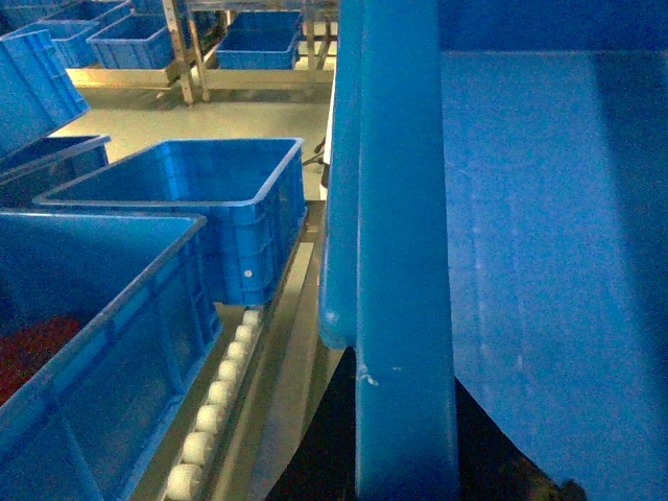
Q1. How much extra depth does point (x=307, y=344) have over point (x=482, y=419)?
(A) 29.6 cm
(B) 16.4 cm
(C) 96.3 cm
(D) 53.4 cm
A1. (D)

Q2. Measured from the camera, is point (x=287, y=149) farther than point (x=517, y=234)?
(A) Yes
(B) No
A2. (A)

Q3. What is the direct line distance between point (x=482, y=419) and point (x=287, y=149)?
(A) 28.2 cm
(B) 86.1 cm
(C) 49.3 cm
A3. (B)

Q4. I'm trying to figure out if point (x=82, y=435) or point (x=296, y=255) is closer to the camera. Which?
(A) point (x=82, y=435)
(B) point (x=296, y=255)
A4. (A)

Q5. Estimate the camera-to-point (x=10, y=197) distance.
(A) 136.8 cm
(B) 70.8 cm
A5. (B)

